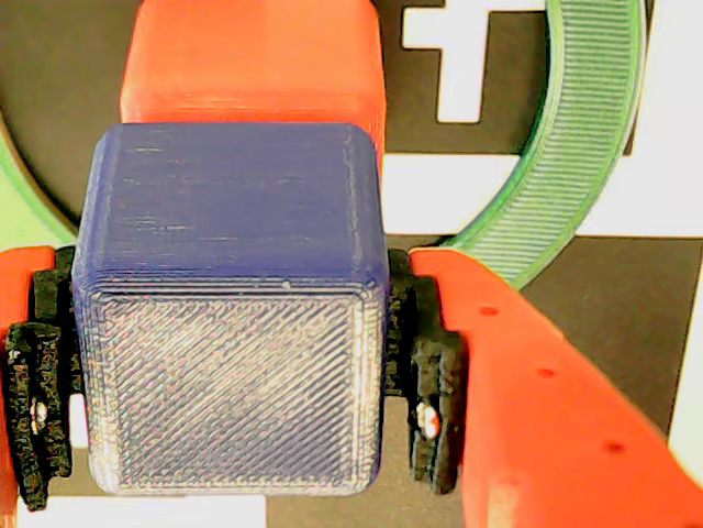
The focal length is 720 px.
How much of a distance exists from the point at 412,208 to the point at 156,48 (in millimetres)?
35

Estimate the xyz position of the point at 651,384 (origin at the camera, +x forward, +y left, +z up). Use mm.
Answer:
(97, -38, -17)

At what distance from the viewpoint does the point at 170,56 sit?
0.061 m

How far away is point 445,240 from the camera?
0.087 metres

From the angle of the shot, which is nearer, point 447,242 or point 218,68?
point 218,68

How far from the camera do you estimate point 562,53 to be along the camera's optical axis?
0.249 ft

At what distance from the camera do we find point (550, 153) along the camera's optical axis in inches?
3.17

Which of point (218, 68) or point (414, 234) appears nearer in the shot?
point (218, 68)

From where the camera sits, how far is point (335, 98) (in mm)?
61

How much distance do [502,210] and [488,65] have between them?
0.055 feet

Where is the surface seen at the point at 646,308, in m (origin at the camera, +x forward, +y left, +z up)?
(0.091, -0.035, -0.006)

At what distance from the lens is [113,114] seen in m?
0.079

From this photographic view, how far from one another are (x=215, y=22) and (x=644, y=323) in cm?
6.4

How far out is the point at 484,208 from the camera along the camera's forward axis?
0.085 metres

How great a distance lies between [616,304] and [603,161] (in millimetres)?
20

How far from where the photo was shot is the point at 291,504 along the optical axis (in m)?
0.105
